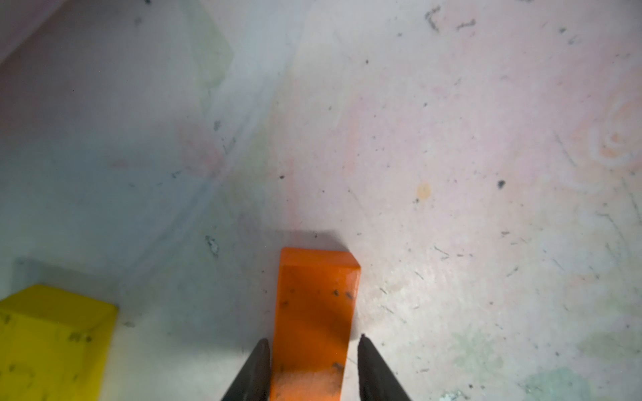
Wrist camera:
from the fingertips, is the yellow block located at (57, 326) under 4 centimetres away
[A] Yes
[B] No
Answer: [B]
